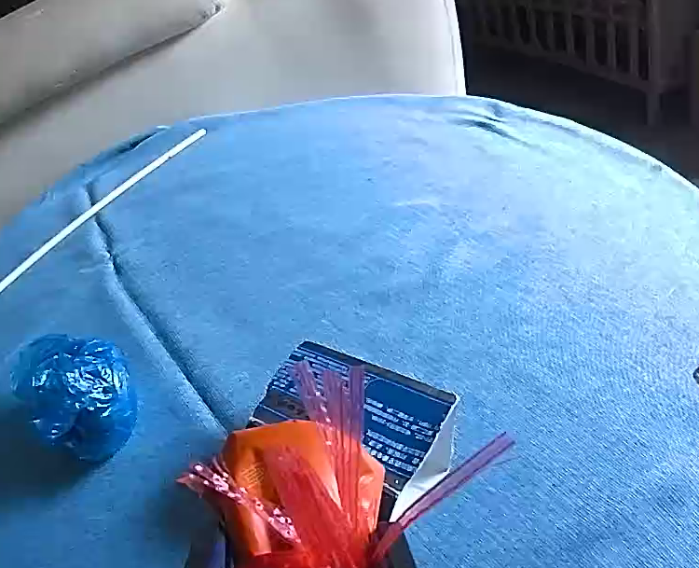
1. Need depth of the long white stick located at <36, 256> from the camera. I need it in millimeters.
approximately 552 millimeters
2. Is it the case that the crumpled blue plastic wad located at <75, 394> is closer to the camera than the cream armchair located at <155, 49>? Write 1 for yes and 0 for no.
1
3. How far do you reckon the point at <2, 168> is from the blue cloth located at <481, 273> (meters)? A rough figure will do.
approximately 0.63 meters
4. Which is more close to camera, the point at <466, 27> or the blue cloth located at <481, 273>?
the blue cloth located at <481, 273>
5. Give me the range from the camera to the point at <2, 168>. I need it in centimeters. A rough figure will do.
approximately 65 centimeters
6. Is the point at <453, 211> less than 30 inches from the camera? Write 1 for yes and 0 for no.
1
